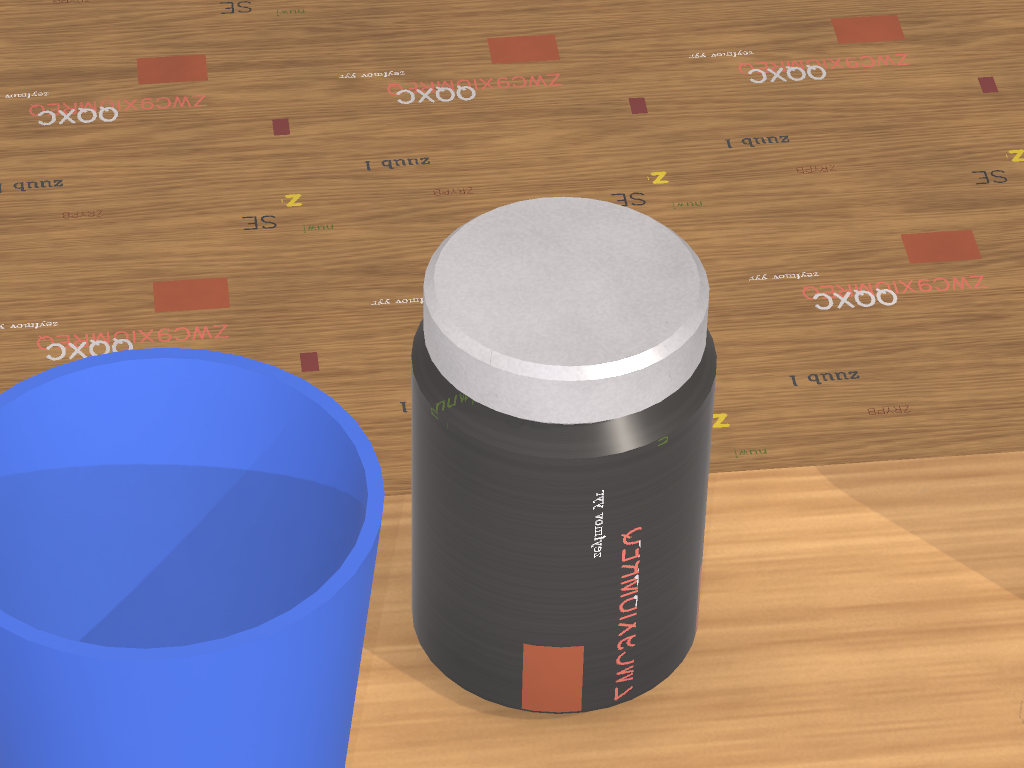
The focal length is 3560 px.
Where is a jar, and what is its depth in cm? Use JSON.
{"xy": [560, 454], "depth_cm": 69.4}
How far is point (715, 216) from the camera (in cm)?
211.9
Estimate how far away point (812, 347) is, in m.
2.03
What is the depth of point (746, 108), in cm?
220.0
